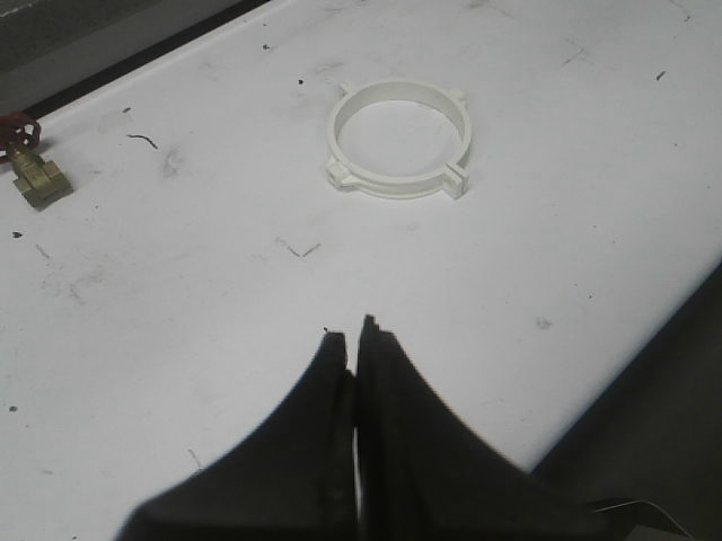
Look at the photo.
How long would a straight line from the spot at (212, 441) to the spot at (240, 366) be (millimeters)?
Roughly 49 millimetres.
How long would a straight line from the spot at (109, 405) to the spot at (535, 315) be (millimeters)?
Roughly 286 millimetres.
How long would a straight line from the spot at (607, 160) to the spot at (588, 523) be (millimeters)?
Roughly 448 millimetres.
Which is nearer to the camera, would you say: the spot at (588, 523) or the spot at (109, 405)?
The nearer one is the spot at (588, 523).
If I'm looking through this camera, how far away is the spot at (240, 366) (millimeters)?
368 millimetres.
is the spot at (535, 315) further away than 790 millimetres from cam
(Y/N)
N.
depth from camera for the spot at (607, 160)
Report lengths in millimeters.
I'd estimate 457 millimetres.
